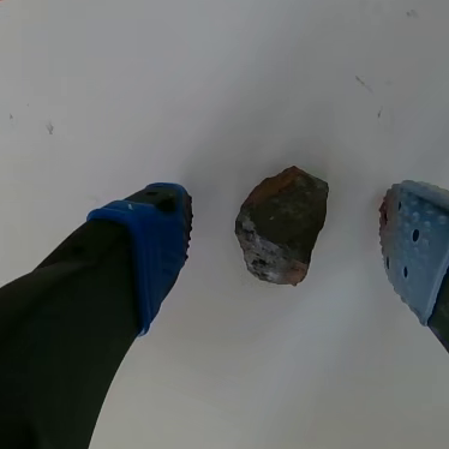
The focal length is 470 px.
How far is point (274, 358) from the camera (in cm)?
13.3
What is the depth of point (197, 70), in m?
0.111
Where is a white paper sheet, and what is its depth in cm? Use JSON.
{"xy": [216, 61], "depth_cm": 11.1}
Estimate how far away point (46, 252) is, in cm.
12.5
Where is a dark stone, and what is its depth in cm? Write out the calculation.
Pixel: (282, 225)
Endpoints: (260, 279), (298, 168)
Size in the image = √((298 − 260)² + (279 − 168)²) = 117 px
True size ≈ 2.8 cm
Distance from the camera = focal length × true size ÷ size in the image = 470 × 2.8 ÷ 117 = 11.2 cm
